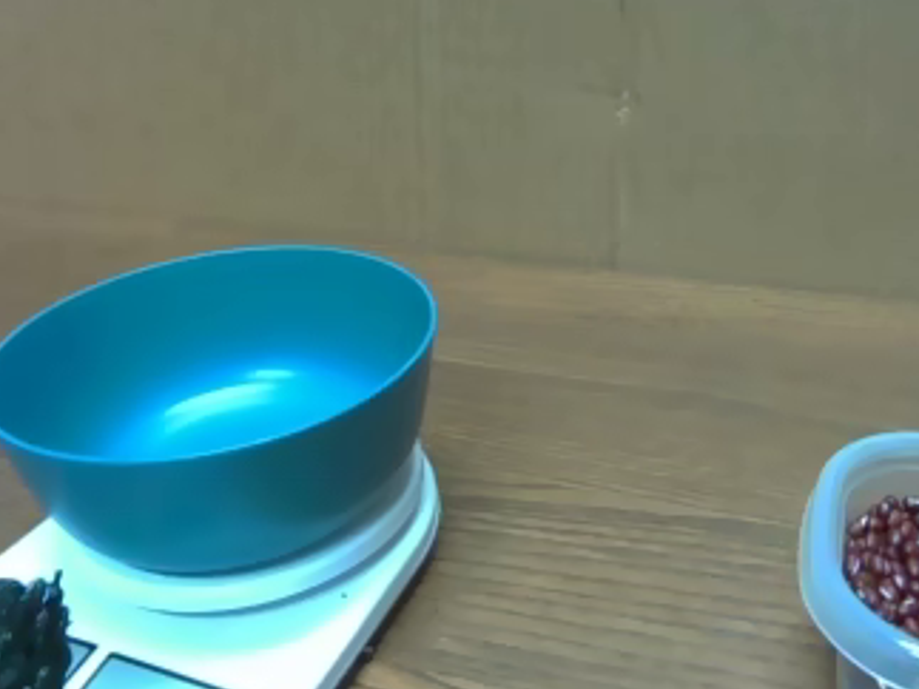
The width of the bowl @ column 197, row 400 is 13.7cm.
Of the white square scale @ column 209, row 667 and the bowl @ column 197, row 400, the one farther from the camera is the bowl.
